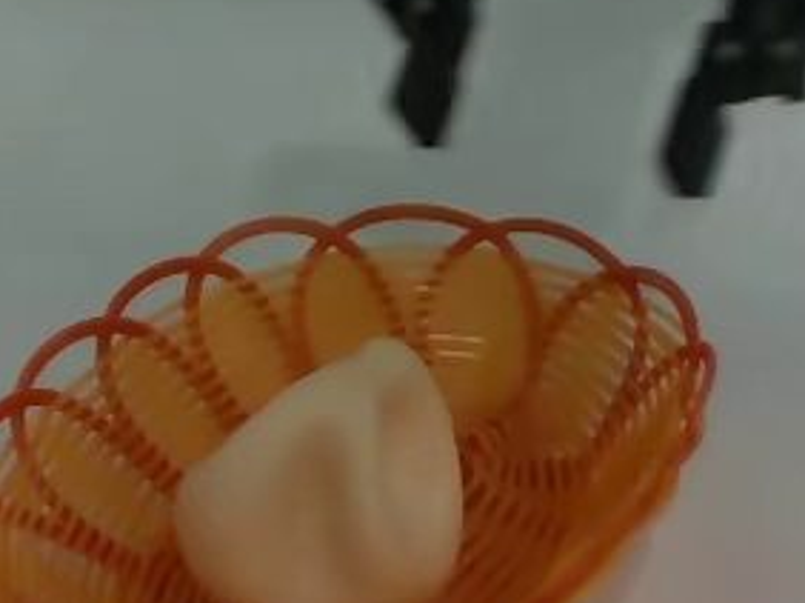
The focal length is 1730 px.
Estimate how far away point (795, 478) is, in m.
0.396
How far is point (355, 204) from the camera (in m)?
0.499
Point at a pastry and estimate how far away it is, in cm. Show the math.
Location: (326, 490)
Endpoints: (202, 585), (456, 443)
Size in the image = sqrt((456 - 202)**2 + (585 - 443)**2) = 291 px
Actual size ~ 5.7 cm
Distance = focal length * actual size / size in the image = 1730 * 5.7 / 291 = 33.9 cm
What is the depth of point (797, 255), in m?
0.477
